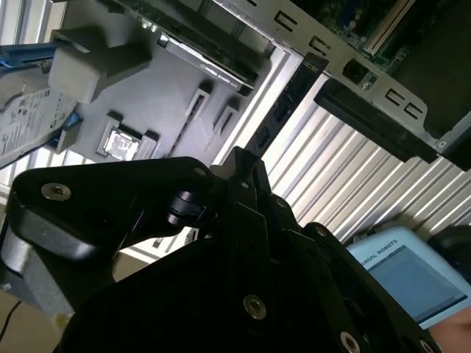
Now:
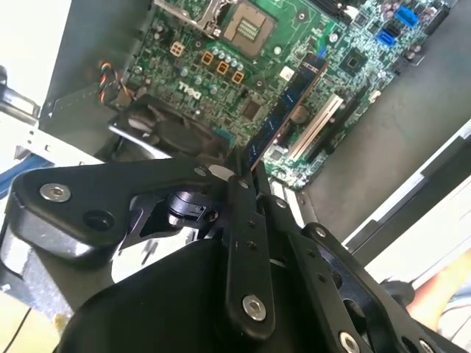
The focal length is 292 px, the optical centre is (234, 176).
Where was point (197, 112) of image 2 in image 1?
out of view
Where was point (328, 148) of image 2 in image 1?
[412, 42]
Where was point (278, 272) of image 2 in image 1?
on the gripper
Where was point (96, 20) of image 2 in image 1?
out of view
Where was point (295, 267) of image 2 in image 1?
on the gripper
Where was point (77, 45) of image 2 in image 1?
out of view
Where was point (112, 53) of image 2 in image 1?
out of view
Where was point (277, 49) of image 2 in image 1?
out of view
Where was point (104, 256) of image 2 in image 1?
on the gripper
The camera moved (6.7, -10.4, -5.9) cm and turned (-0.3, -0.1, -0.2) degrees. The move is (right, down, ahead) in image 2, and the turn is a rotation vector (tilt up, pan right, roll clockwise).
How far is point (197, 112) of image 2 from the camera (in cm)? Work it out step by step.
Match in image 1: out of view, so can't triangulate
Depth ≈ 33.1 cm
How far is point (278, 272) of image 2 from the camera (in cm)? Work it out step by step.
Match in image 1: it moves with the camera, so can't triangulate
Depth ≈ 8.6 cm
